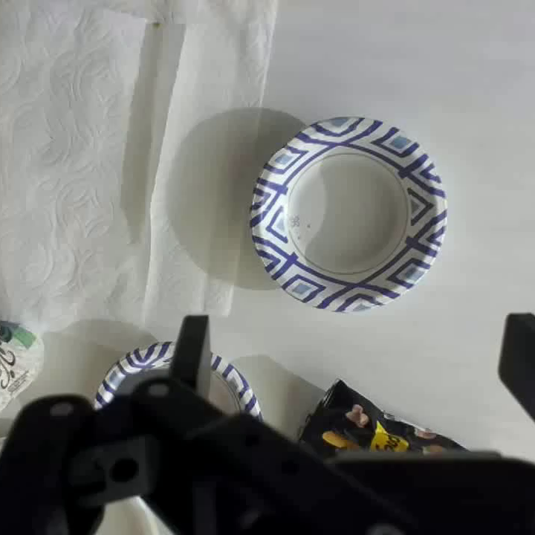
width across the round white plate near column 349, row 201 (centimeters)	14.8
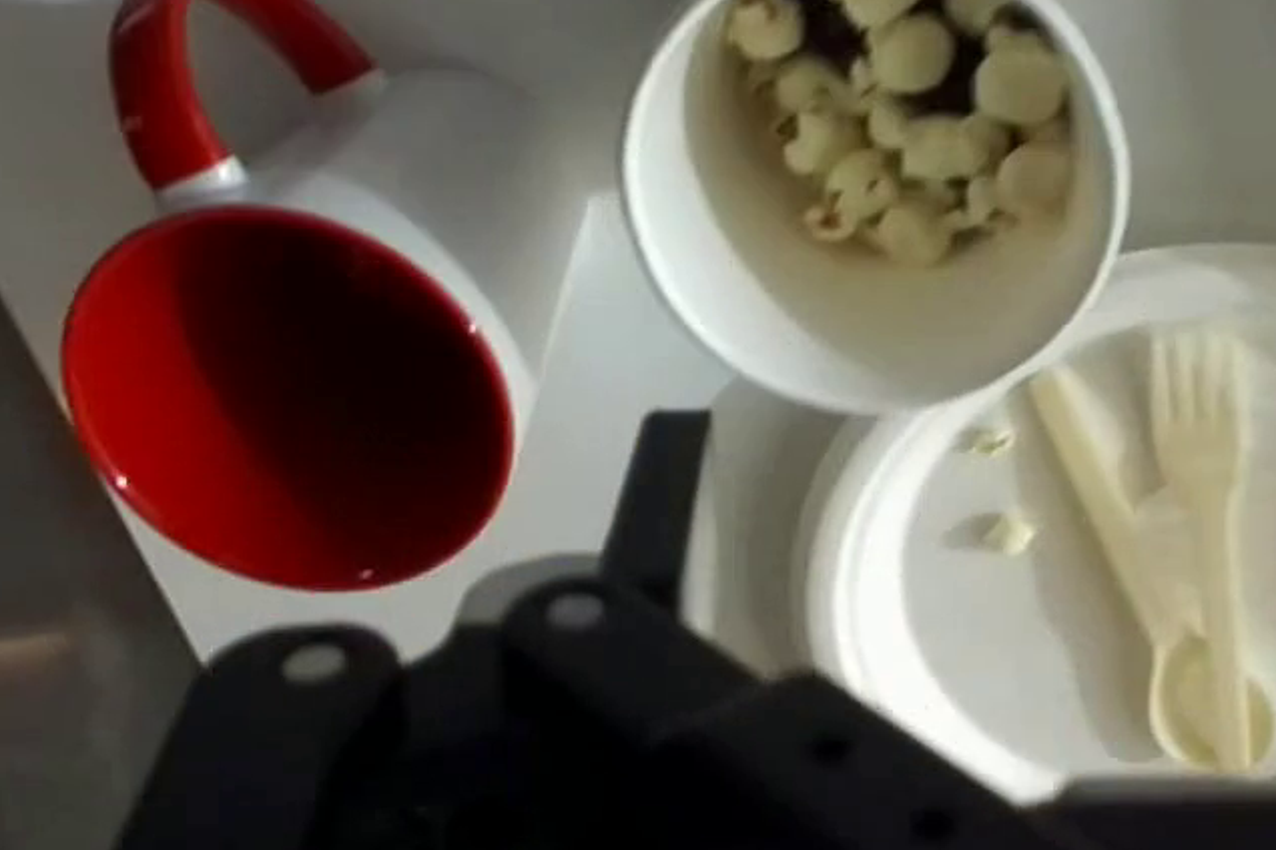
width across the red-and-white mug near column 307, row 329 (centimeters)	7.8
